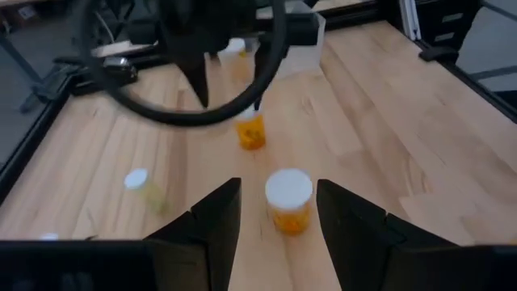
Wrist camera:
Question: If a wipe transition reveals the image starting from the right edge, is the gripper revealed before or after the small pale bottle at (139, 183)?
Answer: before

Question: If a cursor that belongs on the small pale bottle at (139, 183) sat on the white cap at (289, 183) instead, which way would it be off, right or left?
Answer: right

